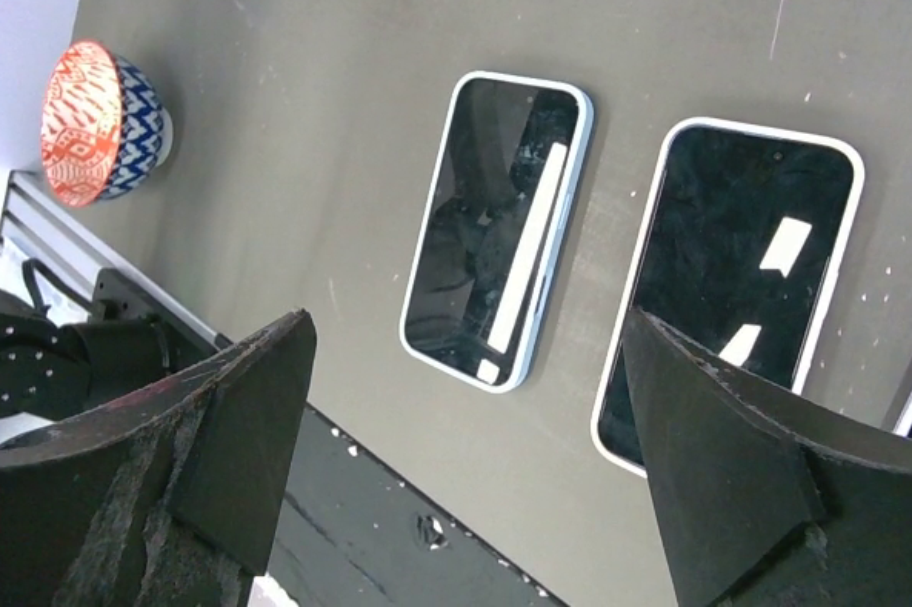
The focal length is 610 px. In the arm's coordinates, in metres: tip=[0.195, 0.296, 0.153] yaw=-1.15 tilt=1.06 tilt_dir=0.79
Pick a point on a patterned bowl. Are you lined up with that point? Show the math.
Patterned bowl: at (106, 129)
Where the gripper would land if lowered straight down: (641, 311)
Error right in the image ≈ -0.375 m
Error up in the image ≈ 0.123 m
Image right, in the arm's axes = (cos(yaw), sin(yaw)) = (cos(-1.15), sin(-1.15)) = (0.408, -0.913)
Image up, in the arm's axes = (-sin(yaw), cos(yaw)) = (0.913, 0.408)
Move = error right × image right + error up × image up = -0.375 × (0.408, -0.913) + 0.123 × (0.913, 0.408) = (-0.041, 0.393) m
New position = tip + move = (0.195, 0.296) + (-0.041, 0.393) = (0.154, 0.689) m
Distance to move = √((-0.041)² + 0.393²) = 0.395 m
Lined up (within 0.02 m)? 0.395 ≥ 0.02, so no
